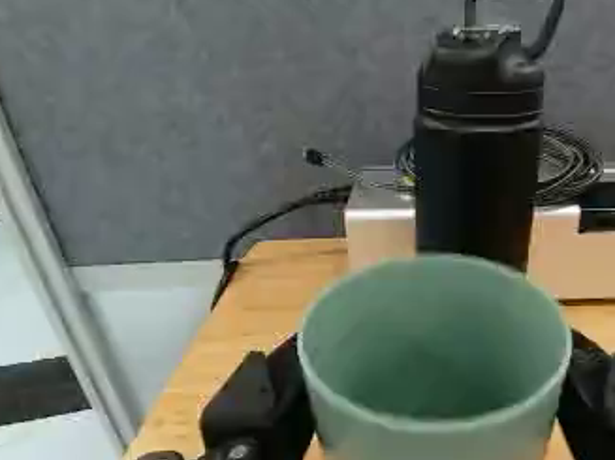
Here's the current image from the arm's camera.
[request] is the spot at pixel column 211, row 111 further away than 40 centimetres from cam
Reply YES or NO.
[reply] YES
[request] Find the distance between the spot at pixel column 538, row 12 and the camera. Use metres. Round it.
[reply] 0.46 metres from the camera.
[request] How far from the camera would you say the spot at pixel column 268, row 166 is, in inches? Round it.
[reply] I'd say 24 inches.
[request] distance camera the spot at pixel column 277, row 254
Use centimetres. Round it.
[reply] I'd estimate 56 centimetres.
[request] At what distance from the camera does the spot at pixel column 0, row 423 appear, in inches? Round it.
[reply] 55 inches.
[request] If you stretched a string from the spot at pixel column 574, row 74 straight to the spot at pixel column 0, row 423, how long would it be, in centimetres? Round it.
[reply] It's about 158 centimetres.
